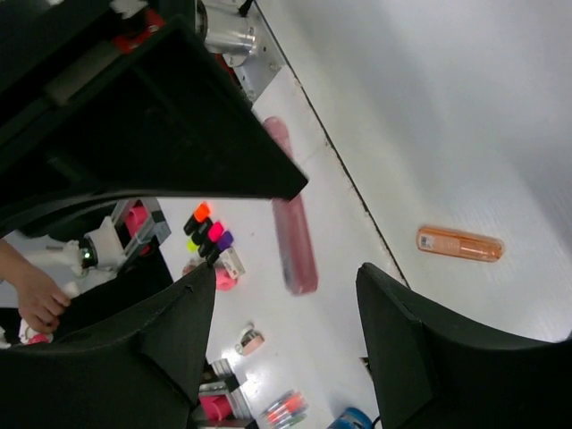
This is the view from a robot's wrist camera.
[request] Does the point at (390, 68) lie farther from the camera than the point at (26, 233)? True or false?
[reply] true
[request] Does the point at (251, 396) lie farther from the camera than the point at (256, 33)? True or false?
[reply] true
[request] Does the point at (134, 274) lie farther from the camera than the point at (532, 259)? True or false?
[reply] true
